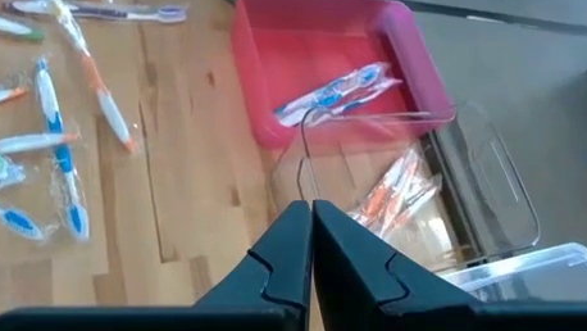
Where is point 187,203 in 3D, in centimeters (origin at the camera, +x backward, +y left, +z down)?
(-40.7, 10.4, 3.7)

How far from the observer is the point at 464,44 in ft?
7.280

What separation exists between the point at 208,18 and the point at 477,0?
7.926ft

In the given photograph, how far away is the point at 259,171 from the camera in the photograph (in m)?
0.454

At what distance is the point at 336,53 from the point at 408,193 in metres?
0.212

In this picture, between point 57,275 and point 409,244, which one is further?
point 409,244

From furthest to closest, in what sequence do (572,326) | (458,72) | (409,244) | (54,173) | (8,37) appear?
(458,72) → (409,244) → (8,37) → (54,173) → (572,326)

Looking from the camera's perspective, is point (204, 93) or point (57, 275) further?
point (204, 93)

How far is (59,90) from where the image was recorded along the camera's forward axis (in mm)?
395

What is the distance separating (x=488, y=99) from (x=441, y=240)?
6.021 feet

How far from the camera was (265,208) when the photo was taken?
440 mm

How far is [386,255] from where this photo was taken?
7.6 cm

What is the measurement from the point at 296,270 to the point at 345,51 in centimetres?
54.5

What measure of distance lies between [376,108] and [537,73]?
2.286m

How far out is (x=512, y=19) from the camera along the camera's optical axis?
8.326ft

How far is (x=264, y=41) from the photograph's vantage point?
0.528 m

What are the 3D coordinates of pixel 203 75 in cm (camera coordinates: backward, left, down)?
(-47.1, 10.3, -10.3)

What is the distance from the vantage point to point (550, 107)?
231.0 centimetres

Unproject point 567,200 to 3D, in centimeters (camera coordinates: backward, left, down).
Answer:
(-204.3, -131.3, 16.9)

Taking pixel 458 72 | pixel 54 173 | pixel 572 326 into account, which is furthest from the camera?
pixel 458 72

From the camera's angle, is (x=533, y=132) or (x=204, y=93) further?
(x=533, y=132)

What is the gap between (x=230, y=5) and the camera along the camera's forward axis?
528 mm

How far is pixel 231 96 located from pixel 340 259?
416mm
